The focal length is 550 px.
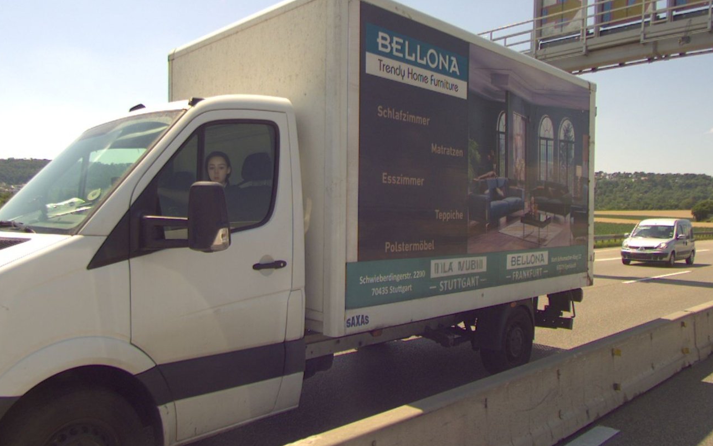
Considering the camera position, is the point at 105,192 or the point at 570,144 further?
the point at 570,144

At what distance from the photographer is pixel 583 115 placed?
6.36 m

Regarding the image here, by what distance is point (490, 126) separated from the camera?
487 centimetres

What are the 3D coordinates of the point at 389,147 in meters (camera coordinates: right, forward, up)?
(0.22, 3.90, 0.51)

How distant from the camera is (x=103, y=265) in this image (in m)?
2.70

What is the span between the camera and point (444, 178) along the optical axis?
4.37 metres

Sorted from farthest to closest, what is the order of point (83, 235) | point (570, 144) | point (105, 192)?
point (570, 144) → point (105, 192) → point (83, 235)

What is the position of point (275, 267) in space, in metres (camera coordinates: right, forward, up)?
(-0.50, 3.32, -0.26)

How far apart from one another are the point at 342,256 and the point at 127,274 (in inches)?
60.8

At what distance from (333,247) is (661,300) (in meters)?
10.0

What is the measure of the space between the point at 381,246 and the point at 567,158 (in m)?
3.09

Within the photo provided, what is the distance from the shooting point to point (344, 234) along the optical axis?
12.5ft

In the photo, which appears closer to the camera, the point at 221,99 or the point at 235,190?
the point at 235,190

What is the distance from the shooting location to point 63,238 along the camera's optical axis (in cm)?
322

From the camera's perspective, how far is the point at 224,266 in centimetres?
306

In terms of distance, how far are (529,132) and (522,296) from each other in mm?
1484

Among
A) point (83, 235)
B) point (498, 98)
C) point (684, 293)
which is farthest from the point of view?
point (684, 293)

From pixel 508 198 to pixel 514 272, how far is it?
2.21 feet

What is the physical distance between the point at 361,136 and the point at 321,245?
32.8 inches

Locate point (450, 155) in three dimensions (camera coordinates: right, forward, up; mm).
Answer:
(721, 4440, 510)

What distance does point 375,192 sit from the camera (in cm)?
384

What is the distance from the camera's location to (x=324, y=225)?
366cm

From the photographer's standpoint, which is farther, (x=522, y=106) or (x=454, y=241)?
(x=522, y=106)
